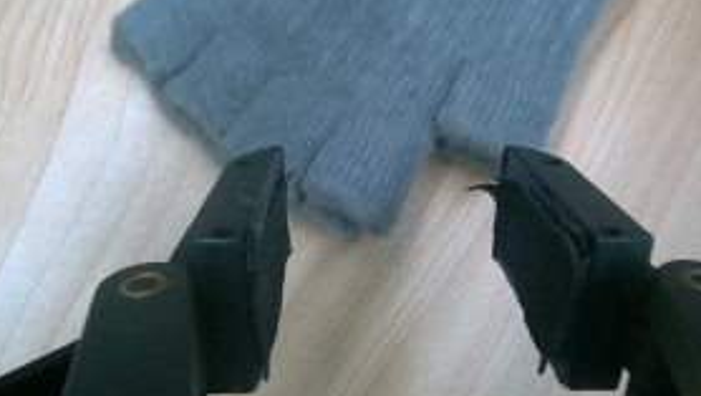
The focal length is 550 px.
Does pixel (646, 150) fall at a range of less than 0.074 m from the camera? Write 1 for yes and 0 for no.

0

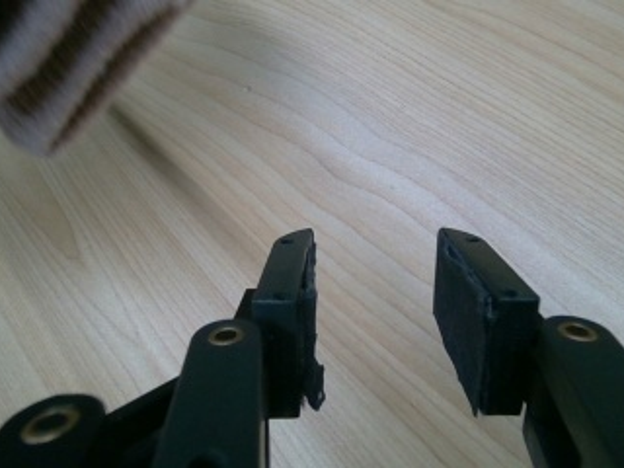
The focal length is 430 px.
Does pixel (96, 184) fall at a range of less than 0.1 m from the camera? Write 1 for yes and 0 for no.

0

